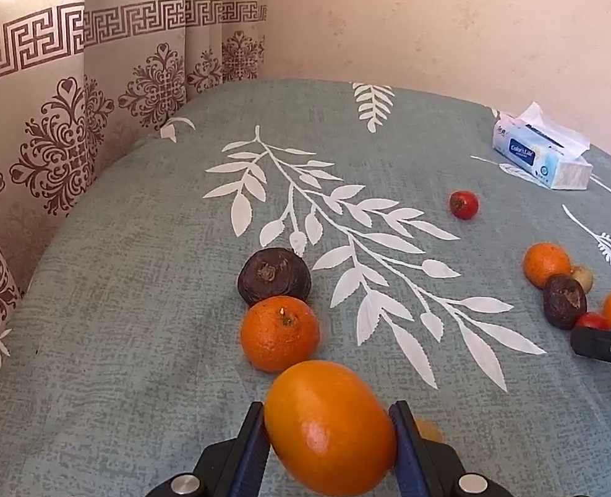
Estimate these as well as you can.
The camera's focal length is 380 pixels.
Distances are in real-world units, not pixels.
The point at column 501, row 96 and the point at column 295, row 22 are 70.9 centimetres apart.
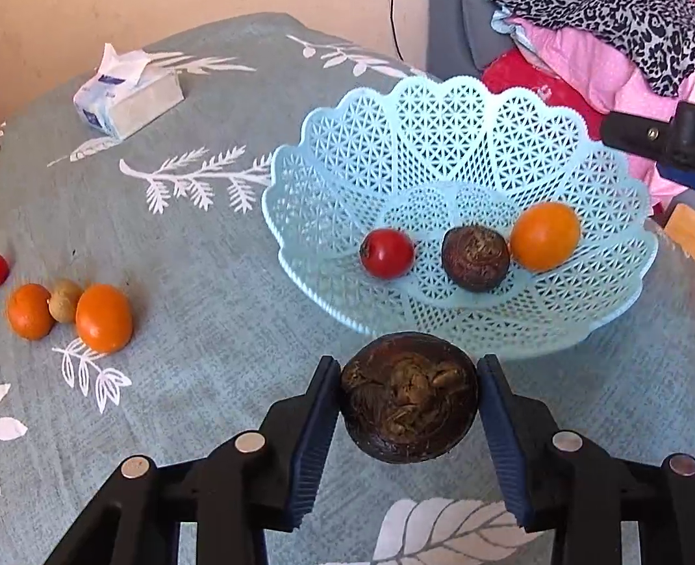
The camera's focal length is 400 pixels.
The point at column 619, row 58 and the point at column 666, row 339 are 113.7 centimetres apart.
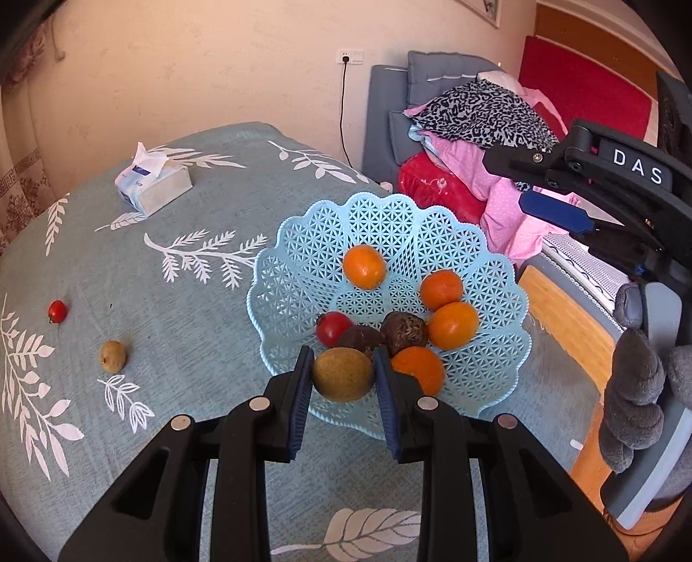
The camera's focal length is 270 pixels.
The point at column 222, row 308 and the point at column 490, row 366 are 22.7 centimetres apart.
